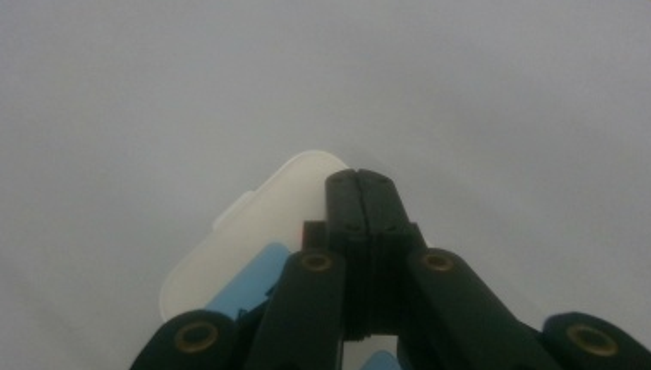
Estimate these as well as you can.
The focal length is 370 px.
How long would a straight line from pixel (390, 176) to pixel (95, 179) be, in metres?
about 0.116 m
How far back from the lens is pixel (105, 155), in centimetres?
about 14.7 cm
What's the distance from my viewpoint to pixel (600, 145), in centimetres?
about 15.4 cm
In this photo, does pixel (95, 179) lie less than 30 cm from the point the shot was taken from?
yes
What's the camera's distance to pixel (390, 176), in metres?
about 0.148 m
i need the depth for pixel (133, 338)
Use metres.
about 0.131 m
